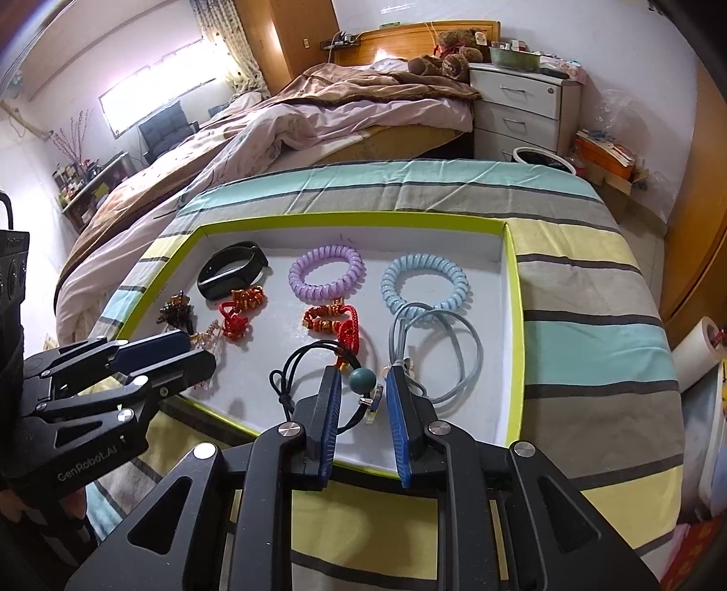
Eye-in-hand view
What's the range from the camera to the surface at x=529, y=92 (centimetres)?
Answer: 64.6 cm or so.
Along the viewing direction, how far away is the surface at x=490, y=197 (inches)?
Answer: Roughly 8.9 in from the viewpoint.
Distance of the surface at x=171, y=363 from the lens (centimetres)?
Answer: I'd estimate 11.8 cm.
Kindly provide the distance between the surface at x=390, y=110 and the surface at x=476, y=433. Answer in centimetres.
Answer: Just about 94.8 cm.
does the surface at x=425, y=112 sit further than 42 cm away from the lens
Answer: yes
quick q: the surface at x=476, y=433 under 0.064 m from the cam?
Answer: no
